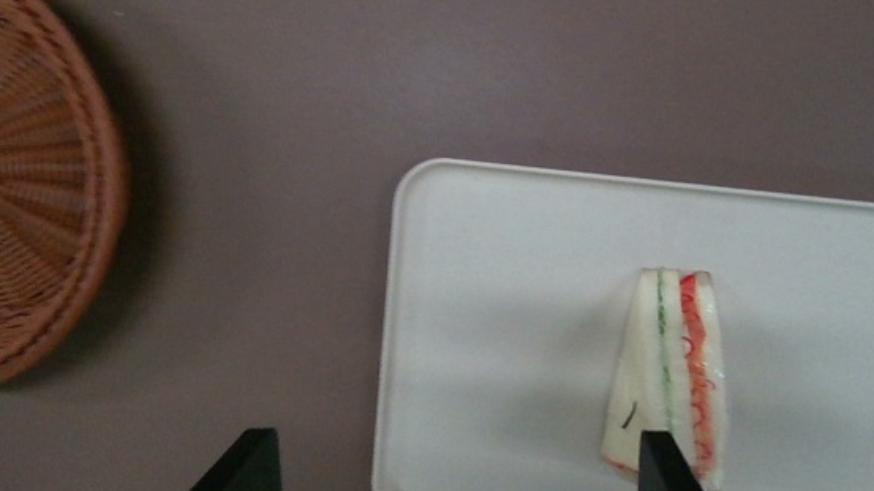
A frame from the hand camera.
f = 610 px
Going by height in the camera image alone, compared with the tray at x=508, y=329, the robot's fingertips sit lower.
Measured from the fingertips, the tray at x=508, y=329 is 26.6 cm away.
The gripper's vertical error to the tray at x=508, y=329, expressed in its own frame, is 5.2 cm down.
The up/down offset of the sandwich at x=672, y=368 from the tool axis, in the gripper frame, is 6.1 cm down.
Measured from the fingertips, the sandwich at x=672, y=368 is 24.4 cm away.
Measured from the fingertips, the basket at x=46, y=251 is 40.4 cm away.
